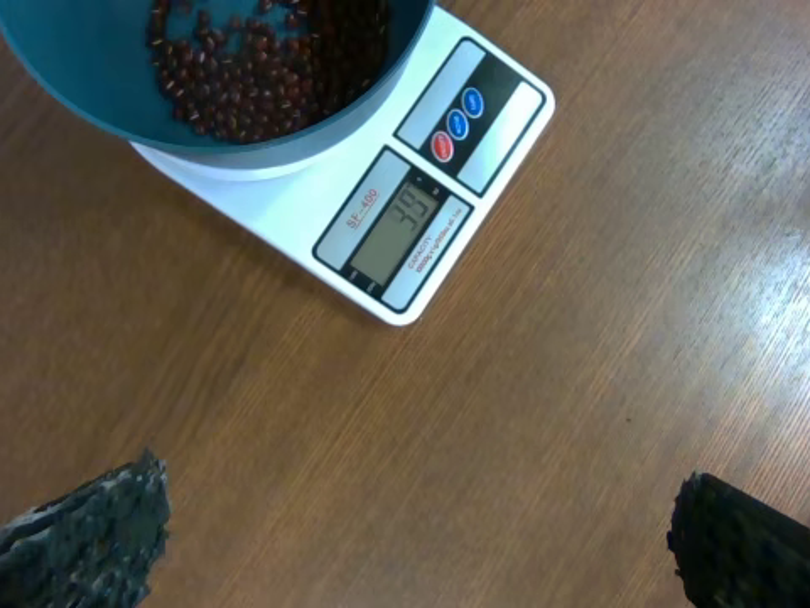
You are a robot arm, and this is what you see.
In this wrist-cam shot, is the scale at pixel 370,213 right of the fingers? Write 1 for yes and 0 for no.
0
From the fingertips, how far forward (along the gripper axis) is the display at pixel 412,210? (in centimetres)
20.2cm
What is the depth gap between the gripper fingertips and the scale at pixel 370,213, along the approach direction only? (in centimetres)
19.8cm
